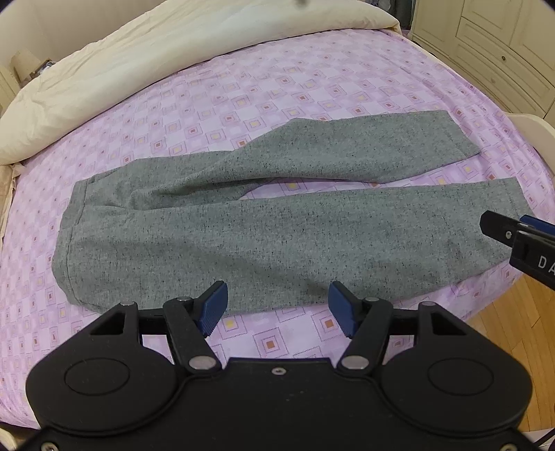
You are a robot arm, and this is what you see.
1. How far is pixel column 488, row 322 located from pixel column 394, row 281 (cm)? No need to be exact. Use a full sentence.
From pixel column 488, row 322 to pixel column 394, row 281 it is 93cm.
2. Between pixel column 508, row 184 and pixel column 488, row 322, which is further from where the shot was taken? Use a full sentence.
Of the pair pixel column 488, row 322 and pixel column 508, row 184, the one farther out is pixel column 488, row 322.
3. Camera distance of pixel column 353, row 91 (cm)? No need to be exact. Use a full sentence.
Seen from the camera, pixel column 353, row 91 lies at a depth of 49cm.
4. How much farther from the viewer is pixel column 101, row 62 than pixel column 464, row 173 (cm)? No need to be exact. Use a full sentence.
The difference in camera distance, pixel column 101, row 62 minus pixel column 464, row 173, is 19cm.
5. What's the distance to pixel column 394, row 281 from the camera position (cm)? No need to be exact. Tell me briefly.
Pixel column 394, row 281 appears at a camera distance of 30cm.
